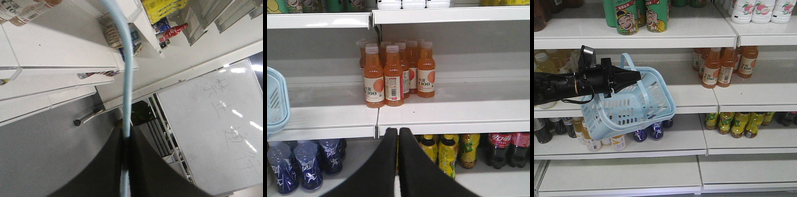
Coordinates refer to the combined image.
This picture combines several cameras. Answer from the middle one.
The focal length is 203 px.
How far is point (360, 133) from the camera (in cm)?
57.4
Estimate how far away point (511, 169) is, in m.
0.801
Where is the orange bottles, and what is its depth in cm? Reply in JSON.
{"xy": [386, 76], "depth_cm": 64.4}
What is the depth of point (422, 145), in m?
0.693
